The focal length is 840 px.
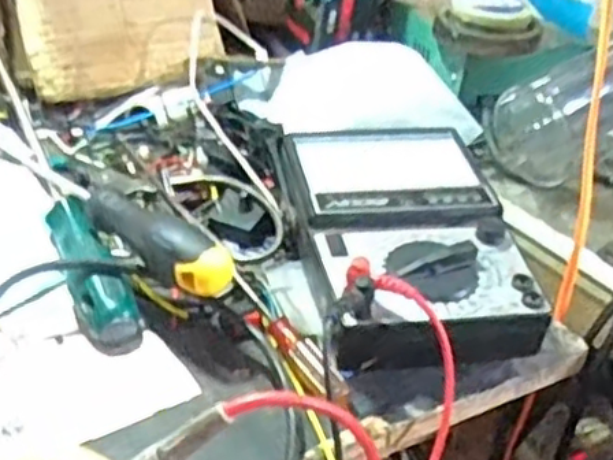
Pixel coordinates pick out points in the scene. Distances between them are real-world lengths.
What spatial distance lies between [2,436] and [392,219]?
224mm

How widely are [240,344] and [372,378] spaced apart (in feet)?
0.23

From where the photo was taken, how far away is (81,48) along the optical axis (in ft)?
1.86

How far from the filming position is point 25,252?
1.474 feet

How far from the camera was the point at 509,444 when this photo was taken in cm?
50.4

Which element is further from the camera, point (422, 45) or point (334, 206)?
point (422, 45)

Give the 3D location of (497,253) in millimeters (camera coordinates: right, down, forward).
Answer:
(100, 13, 441)

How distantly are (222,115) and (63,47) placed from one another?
0.12 meters

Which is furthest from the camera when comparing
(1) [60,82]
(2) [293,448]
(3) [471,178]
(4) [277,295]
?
(1) [60,82]

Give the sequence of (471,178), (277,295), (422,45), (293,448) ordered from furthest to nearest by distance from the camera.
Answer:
1. (422,45)
2. (471,178)
3. (277,295)
4. (293,448)

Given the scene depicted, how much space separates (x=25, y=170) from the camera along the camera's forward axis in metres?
0.48

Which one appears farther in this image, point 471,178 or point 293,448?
point 471,178

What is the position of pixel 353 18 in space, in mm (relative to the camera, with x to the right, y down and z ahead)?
(36, -163, 648)

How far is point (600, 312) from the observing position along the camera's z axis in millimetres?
483

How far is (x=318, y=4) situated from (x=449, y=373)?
33.8cm

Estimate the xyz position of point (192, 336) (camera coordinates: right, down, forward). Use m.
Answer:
(-0.058, 0.054, 0.428)

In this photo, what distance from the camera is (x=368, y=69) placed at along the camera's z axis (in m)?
0.60

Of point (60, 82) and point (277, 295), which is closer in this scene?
point (277, 295)

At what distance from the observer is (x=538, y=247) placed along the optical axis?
513mm

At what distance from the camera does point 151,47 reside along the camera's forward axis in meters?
0.59

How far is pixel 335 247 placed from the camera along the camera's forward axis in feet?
1.43

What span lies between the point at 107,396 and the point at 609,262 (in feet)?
0.97

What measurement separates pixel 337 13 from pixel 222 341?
1.016 feet
